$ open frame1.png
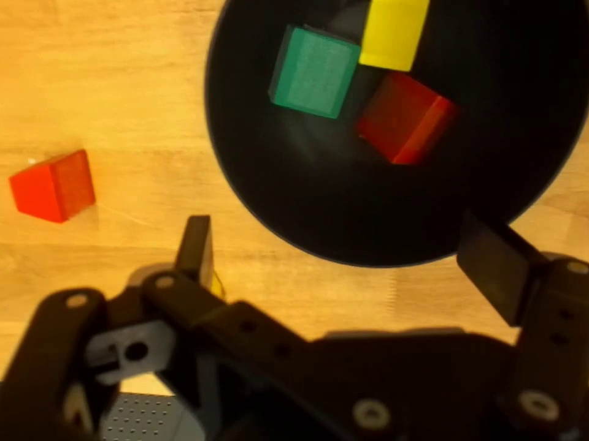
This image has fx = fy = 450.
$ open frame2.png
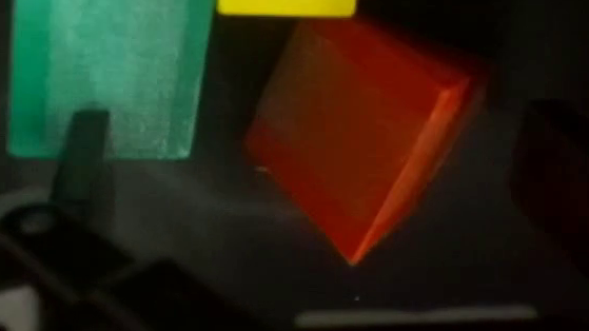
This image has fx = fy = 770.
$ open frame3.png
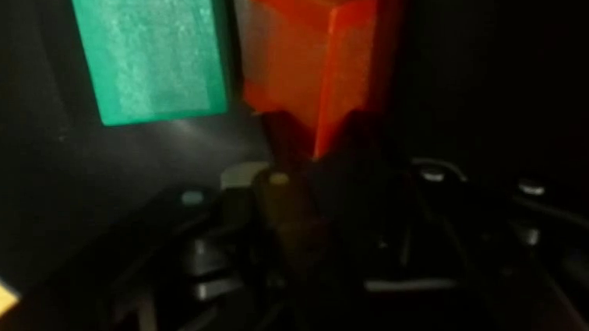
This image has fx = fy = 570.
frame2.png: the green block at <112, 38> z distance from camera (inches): 5.7
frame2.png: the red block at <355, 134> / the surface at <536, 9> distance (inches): 2.0
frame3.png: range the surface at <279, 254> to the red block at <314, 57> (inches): 2.8
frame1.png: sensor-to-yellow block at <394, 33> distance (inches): 9.1
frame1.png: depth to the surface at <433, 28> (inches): 9.8
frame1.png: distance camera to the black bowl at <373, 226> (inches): 10.1
